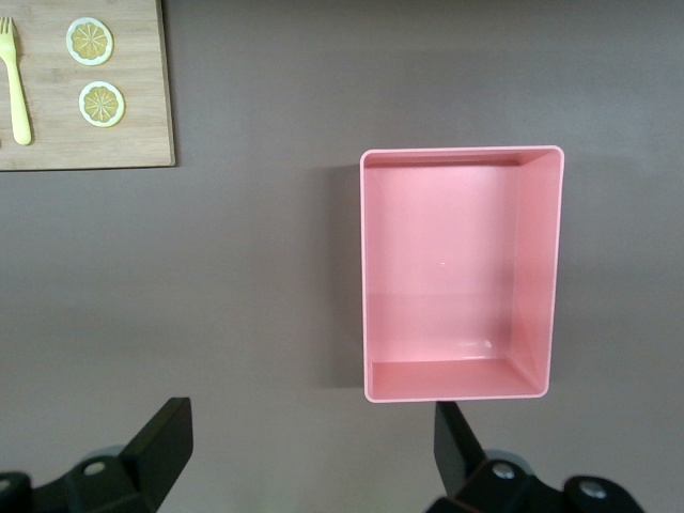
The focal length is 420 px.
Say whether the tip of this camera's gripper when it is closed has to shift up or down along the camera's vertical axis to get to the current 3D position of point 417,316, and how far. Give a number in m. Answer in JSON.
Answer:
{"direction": "down", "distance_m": 0.028}

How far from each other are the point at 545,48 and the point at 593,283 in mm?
341

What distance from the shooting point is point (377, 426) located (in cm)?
65.2

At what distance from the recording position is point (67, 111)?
21.77 inches

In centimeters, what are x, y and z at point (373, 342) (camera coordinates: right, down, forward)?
(4.3, 12.7, 62.5)

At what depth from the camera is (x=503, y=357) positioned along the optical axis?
0.631 meters

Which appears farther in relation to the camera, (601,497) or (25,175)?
(25,175)

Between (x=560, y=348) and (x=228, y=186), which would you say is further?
(x=560, y=348)

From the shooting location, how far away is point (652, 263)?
1.985ft

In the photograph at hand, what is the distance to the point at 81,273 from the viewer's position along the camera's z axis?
60.5 cm

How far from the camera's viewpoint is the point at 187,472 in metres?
0.664

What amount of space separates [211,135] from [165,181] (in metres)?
0.093

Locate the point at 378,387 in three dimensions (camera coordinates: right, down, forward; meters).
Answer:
(0.047, 0.176, 0.564)

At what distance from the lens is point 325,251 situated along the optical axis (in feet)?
1.974

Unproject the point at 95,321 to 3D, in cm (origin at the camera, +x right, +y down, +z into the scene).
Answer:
(-37.5, 9.5, 61.8)

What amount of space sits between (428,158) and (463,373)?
30.6 centimetres

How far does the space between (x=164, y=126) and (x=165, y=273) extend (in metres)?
0.207

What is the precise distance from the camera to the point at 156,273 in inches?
23.85

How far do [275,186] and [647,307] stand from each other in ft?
1.908

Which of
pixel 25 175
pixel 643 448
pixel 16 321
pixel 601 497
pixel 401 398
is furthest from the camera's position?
pixel 643 448

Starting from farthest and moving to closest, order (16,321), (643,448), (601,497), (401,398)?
(643,448)
(16,321)
(401,398)
(601,497)

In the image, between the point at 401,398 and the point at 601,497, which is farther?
the point at 401,398

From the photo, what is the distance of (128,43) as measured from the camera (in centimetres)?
53.8

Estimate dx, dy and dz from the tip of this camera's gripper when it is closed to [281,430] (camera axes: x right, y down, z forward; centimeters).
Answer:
(-8.9, 21.2, 48.8)

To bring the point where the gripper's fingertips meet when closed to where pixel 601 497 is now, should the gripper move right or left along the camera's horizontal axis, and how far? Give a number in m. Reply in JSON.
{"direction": "right", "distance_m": 0.068}

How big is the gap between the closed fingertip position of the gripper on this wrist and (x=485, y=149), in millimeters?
408

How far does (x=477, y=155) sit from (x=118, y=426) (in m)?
0.673
